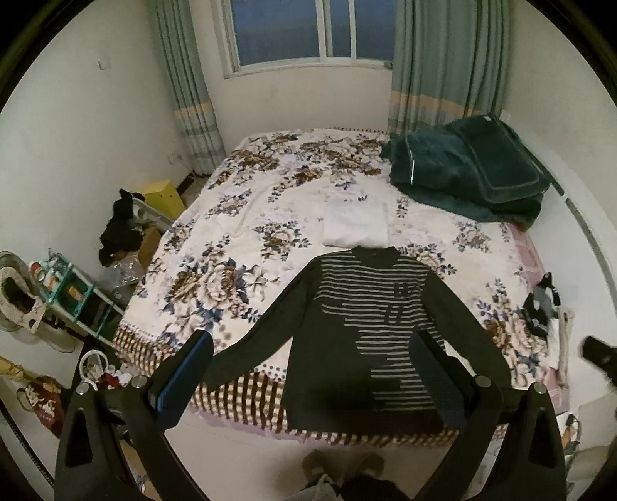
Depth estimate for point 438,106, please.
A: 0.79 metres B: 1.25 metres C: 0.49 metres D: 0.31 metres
B
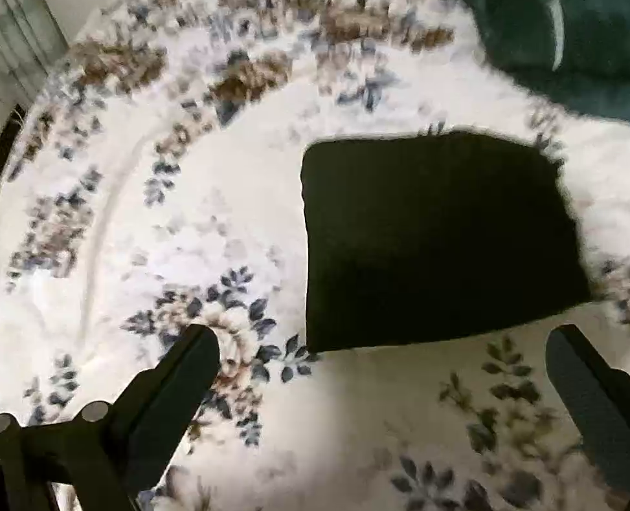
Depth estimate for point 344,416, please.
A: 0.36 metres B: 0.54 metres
A
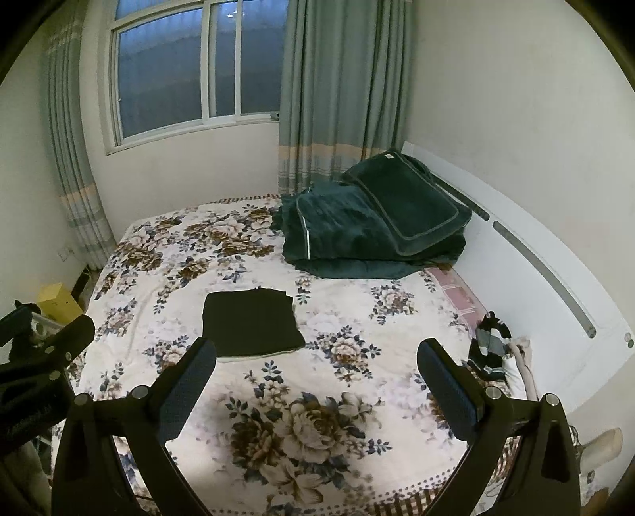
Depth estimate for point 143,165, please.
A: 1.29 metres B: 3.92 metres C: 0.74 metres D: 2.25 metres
A
